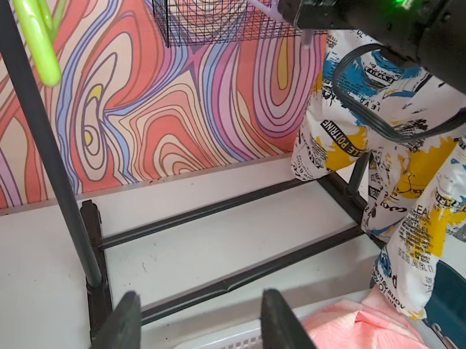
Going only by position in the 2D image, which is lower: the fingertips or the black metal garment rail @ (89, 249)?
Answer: The fingertips
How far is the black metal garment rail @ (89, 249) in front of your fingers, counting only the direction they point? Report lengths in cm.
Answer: 27.1cm
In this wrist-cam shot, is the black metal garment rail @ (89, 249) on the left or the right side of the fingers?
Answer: Left
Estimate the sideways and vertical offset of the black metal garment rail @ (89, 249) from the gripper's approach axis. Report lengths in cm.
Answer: Left: 15.8cm; down: 26.0cm
